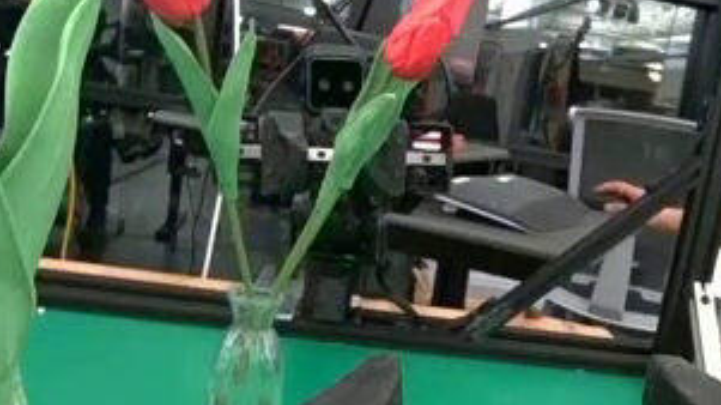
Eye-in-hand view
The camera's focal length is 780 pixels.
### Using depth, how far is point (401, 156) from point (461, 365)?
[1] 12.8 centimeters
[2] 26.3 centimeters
2

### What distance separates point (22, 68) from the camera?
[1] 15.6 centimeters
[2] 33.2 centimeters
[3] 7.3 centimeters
1

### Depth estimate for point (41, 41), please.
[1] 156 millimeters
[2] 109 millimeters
1

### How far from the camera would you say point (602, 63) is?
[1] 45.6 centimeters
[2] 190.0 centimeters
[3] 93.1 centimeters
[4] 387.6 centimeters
4

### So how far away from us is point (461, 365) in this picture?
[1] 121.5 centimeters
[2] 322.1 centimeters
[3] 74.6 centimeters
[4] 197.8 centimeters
3

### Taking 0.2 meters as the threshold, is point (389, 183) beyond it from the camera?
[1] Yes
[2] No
1

